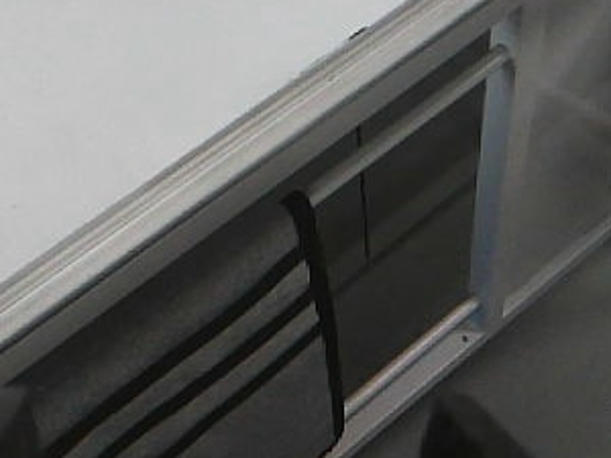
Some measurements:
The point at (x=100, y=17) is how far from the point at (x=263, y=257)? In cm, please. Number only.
17.9
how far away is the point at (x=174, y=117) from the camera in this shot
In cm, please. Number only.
34.7
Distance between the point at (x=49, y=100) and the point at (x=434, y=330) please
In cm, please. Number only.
47.1
